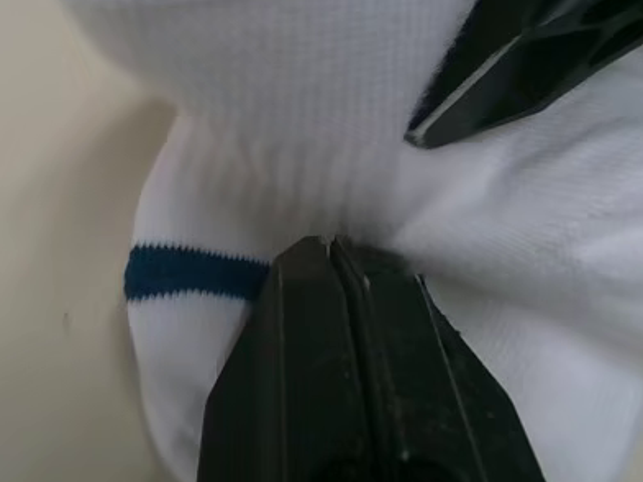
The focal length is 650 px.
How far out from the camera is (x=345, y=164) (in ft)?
0.274

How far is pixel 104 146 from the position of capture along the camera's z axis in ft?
0.392

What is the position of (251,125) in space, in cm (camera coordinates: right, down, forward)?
(-0.8, -1.3, 7.3)

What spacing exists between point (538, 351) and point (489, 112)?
0.105 ft

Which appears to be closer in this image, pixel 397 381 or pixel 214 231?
pixel 397 381

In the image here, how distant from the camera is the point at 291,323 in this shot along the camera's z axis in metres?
0.068

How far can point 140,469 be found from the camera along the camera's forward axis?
0.092m

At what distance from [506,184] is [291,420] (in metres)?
0.044

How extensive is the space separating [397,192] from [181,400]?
40 millimetres

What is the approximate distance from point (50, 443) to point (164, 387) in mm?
21

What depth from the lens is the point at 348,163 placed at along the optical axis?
0.083m

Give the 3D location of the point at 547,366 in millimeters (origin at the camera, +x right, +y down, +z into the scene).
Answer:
(29, 16, 89)

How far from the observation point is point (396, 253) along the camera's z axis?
0.091 m

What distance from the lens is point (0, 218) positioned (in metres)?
0.110

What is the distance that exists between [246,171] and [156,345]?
0.026 metres

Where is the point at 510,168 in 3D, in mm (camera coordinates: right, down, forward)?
(24, -10, 86)

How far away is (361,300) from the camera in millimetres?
73

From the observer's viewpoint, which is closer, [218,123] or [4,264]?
[218,123]

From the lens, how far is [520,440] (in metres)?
0.064
